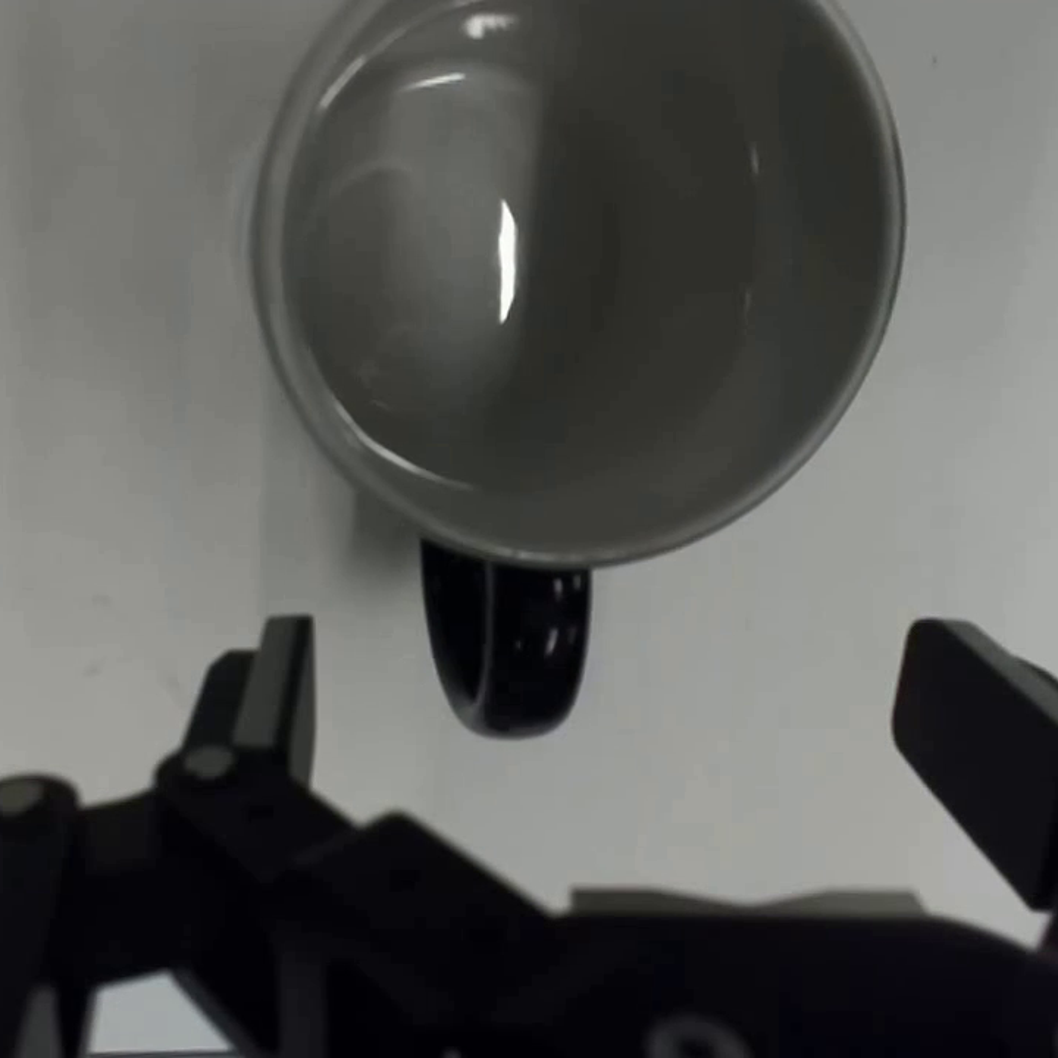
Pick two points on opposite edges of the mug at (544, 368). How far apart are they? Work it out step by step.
Actual size ≈ 8.5 cm
Opposite edges: (276, 368), (869, 368)
Apparent size = 869 - 276 = 593 px
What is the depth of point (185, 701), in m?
0.249
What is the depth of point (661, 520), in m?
0.165
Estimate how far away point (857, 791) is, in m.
0.274
